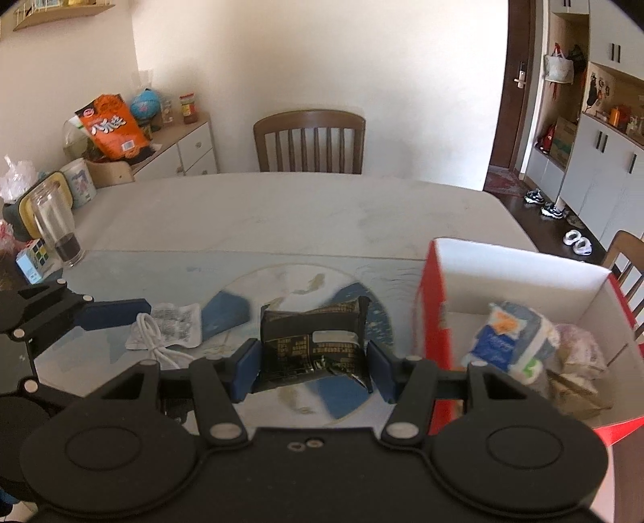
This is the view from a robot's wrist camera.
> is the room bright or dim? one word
Bright
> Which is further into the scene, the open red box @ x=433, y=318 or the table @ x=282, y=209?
the table
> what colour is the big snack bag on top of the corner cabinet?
The bag on the corner cabinet is orange.
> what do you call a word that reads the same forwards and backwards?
A palindrome
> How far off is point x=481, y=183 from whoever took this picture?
122.7 cm
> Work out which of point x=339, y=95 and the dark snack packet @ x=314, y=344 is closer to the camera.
the dark snack packet @ x=314, y=344
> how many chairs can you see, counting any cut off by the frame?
Two chairs
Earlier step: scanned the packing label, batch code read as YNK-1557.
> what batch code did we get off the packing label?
The batch code was YNK-1557.
